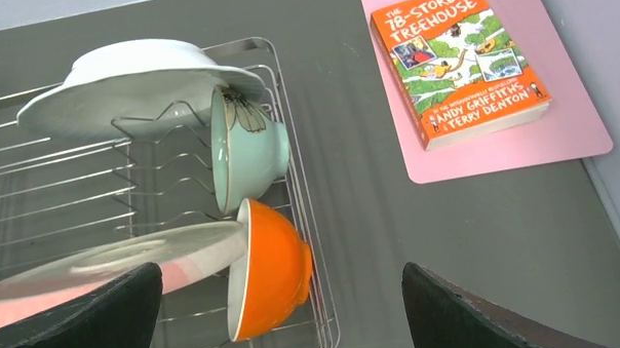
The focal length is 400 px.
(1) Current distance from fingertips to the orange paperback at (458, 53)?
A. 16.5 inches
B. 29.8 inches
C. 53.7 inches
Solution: A
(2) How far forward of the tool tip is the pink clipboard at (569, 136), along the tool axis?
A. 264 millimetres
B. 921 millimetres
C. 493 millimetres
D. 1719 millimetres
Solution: A
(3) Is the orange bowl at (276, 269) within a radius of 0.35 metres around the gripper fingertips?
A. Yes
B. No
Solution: A
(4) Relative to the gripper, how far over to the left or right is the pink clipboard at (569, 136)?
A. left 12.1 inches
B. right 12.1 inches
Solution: B
